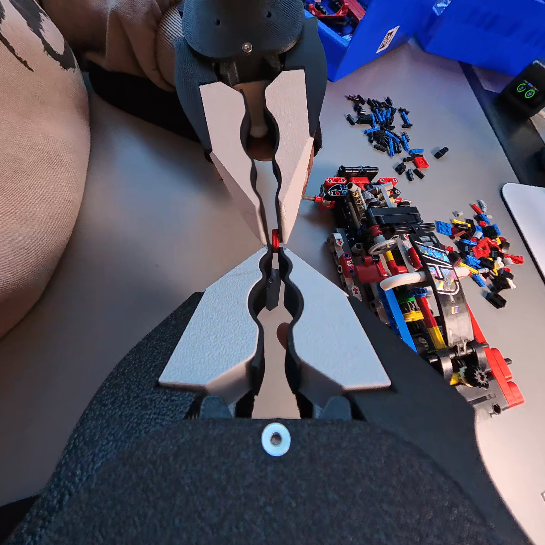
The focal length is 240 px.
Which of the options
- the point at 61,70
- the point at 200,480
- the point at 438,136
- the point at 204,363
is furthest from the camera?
the point at 438,136

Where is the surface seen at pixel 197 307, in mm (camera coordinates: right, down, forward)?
(-27, 13, 90)

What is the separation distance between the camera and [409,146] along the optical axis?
33.5 centimetres

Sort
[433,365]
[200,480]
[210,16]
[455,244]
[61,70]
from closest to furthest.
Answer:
1. [200,480]
2. [210,16]
3. [433,365]
4. [61,70]
5. [455,244]

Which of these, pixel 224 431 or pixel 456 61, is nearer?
pixel 224 431

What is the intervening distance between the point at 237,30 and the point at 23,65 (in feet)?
0.487

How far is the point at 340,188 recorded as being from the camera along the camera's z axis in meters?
0.240

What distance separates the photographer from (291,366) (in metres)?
0.075

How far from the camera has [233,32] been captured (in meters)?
0.140

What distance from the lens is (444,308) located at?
16.3cm

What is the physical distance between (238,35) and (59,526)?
206mm

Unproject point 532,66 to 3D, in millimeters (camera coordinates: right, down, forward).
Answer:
(451, -355, 404)

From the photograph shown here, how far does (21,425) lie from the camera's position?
0.149 metres

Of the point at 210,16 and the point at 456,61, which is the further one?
the point at 456,61

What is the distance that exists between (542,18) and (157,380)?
0.766 metres

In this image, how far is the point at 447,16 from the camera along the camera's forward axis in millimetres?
403

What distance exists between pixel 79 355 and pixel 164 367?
0.477ft

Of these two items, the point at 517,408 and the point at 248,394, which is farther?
the point at 517,408

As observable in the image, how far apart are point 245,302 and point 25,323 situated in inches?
7.03

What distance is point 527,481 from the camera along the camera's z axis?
0.194 m

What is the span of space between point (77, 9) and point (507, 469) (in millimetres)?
534

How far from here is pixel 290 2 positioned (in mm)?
139

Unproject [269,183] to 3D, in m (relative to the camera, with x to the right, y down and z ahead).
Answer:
(-0.003, -0.095, 0.259)
